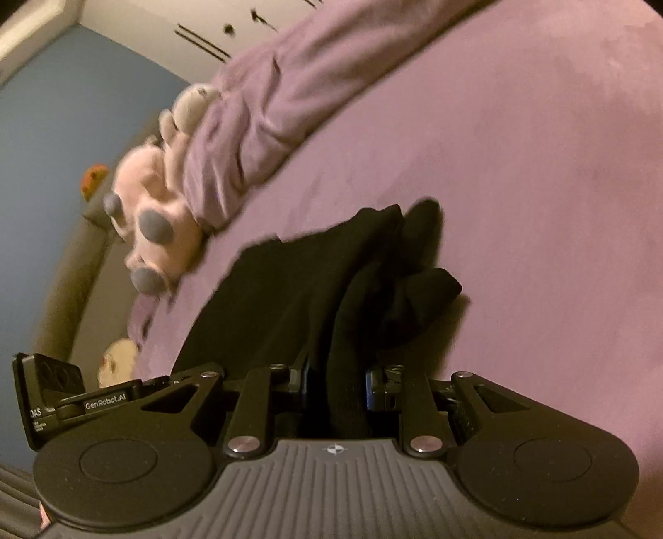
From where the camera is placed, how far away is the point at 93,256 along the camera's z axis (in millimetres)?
1180

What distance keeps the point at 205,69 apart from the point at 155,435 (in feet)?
8.693

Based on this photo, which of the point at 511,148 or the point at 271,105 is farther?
the point at 271,105

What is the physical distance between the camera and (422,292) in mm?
137

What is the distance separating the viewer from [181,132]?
2.314ft

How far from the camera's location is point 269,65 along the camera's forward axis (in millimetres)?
537

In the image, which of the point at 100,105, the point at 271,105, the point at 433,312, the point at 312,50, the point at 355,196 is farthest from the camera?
the point at 100,105

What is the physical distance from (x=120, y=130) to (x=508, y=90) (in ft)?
7.886

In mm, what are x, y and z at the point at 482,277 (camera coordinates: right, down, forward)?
(81, -1, 156)

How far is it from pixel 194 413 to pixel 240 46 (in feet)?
7.920

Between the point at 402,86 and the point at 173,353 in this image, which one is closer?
the point at 402,86

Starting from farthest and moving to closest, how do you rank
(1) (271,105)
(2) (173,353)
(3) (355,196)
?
(2) (173,353)
(1) (271,105)
(3) (355,196)

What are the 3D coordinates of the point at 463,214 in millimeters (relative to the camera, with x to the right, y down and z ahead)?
(82, -43, 185)

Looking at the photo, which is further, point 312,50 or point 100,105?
point 100,105

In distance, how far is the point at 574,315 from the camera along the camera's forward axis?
10.8 cm

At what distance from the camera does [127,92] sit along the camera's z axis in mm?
1636

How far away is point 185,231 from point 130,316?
2.499 ft

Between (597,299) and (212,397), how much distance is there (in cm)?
15.5

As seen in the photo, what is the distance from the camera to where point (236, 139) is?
1.735 ft

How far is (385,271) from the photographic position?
14.4cm

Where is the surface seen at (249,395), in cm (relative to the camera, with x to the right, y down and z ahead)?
(-2.3, 3.1, 7.6)

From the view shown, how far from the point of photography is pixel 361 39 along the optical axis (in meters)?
0.355

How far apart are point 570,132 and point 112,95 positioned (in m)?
2.662
